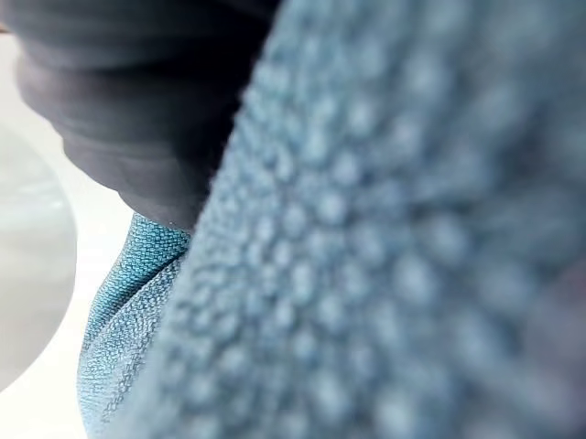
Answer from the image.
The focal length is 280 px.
what depth is point (428,241) at
(1) 30 mm (2) 48 mm
-> (2) 48 mm
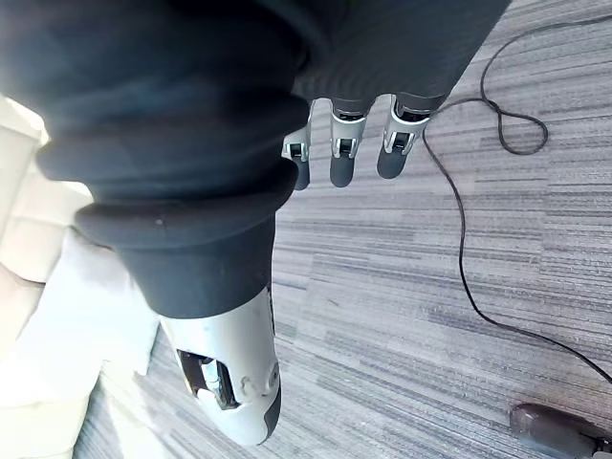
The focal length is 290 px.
what depth is point (474,86) at
(1) 689 mm (2) 347 mm
-> (1) 689 mm
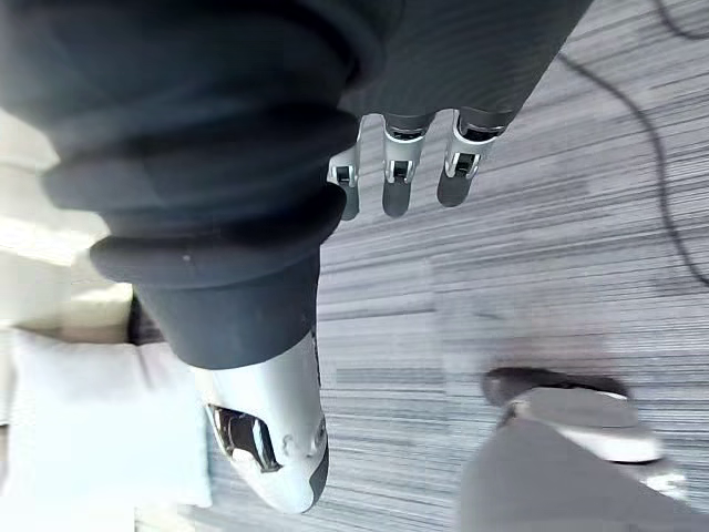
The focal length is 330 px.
what depth is point (286,391) at
(1) 466 mm (2) 257 mm (3) 141 mm (4) 78 mm
-> (4) 78 mm
